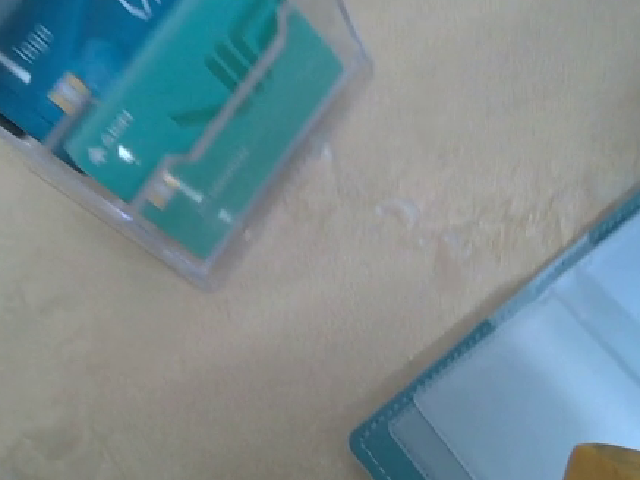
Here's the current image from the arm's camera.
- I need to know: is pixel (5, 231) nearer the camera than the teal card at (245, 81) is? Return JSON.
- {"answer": false}
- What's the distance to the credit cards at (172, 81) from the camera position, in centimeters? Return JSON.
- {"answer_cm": 17.6}
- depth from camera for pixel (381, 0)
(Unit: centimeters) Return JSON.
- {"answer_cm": 22.9}
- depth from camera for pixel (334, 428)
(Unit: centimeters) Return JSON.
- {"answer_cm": 18.1}
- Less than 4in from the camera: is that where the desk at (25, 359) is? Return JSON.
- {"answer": false}
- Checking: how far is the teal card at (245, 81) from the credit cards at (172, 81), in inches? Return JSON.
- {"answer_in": 0.9}
